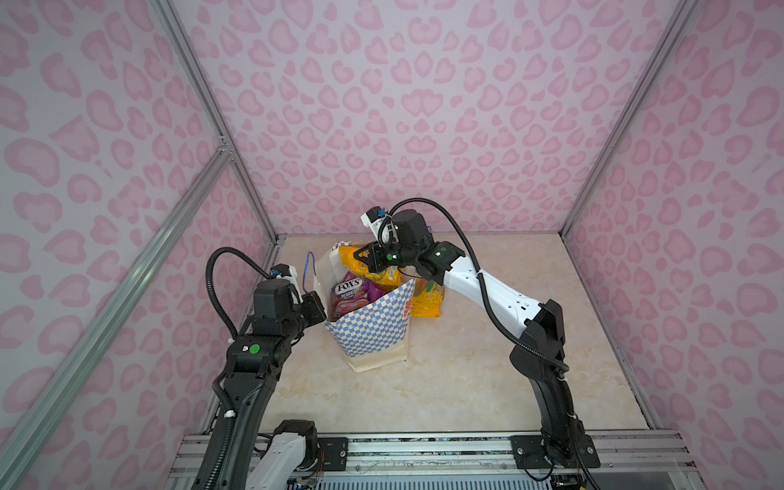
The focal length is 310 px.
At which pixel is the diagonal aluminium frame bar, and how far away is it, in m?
(98, 332), 0.530 m
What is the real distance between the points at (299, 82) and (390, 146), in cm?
31.2
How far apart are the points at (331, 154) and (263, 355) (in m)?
0.726
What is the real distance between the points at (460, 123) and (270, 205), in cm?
73.6
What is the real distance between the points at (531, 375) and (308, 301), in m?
0.456
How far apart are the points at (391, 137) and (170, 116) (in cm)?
57.2
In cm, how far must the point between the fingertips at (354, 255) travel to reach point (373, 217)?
13.0
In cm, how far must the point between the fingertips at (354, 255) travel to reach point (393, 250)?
13.7
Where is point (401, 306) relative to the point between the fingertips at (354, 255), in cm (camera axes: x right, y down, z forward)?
12.0, 12.9, -2.1
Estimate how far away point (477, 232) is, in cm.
125.2
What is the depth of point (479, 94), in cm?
87.2
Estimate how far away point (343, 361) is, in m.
0.890
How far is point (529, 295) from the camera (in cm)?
105.4
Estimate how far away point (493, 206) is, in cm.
117.5
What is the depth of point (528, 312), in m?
0.529
